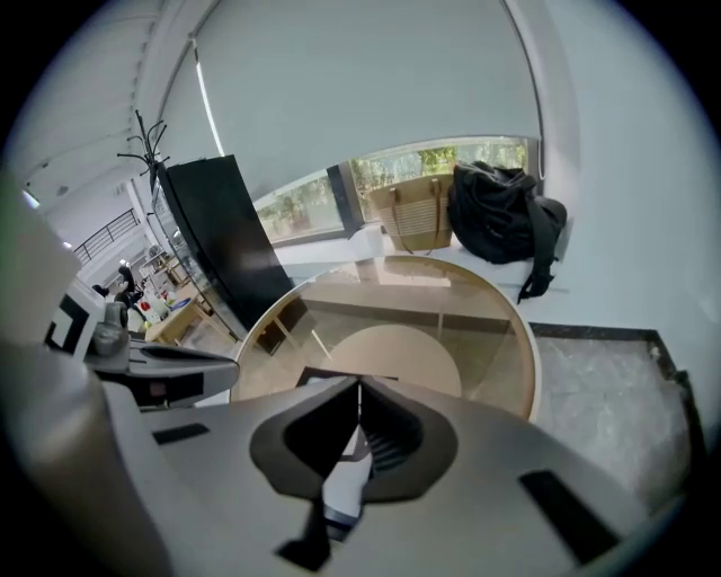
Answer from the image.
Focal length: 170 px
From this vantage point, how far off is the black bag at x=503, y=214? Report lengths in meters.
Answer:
0.37 meters.
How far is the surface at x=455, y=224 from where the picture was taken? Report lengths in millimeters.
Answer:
495 millimeters.
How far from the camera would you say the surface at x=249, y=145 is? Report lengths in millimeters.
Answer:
737 millimeters.
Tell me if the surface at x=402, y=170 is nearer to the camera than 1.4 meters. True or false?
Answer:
True.
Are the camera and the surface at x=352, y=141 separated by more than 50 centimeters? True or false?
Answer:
True.
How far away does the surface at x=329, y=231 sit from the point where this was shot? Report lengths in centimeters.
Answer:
104 centimeters.
